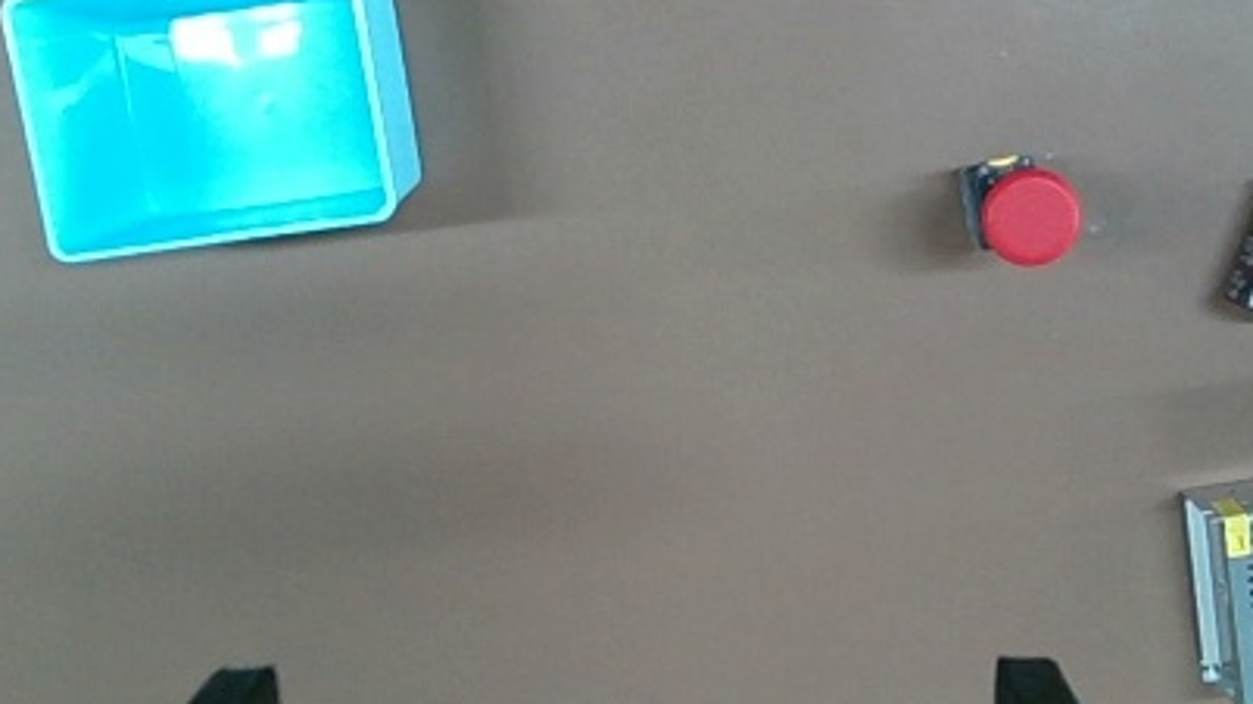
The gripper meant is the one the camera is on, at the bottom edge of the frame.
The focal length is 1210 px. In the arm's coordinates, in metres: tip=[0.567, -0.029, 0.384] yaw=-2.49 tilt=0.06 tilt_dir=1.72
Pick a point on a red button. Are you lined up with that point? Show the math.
Red button: pixel (1033, 219)
Going straight down, the gripper lands at: (723, 250)
Error right in the picture ≈ 0.123 m
Error up in the picture ≈ 0.022 m
Picture right, in the arm's axes = (cos(yaw), sin(yaw)) = (cos(-2.49), sin(-2.49)) = (-0.795, -0.606)
Picture up, in the arm's axes = (-sin(yaw), cos(yaw)) = (0.606, -0.795)
Move = error right × picture right + error up × picture up = 0.123 × (-0.795, -0.606) + 0.022 × (0.606, -0.795) = (-0.084, -0.092) m
Target = tip + move = (0.567, -0.029) + (-0.084, -0.092) = (0.483, -0.121) m
Distance to move = √((-0.084)² + (-0.092)²) = 0.125 m
Lined up (within 0.02 m)? 0.125 ≥ 0.02, so no
